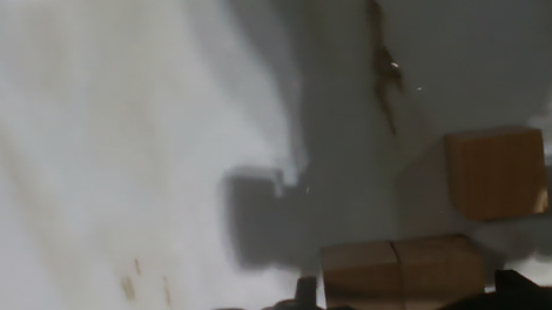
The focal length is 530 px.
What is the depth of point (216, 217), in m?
0.227
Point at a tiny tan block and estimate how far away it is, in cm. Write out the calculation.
Pixel: (359, 264)
Endpoints: (325, 291), (400, 282)
Size in the image = sqrt((400 - 325)^2 + (291 - 282)^2) = 76 px
Physical size: about 2.8 cm
Depth = focal length * physical size / size in the image = 530 * 2.8 / 76 = 19.5 cm
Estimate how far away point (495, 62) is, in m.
0.215
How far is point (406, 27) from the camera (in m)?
0.215
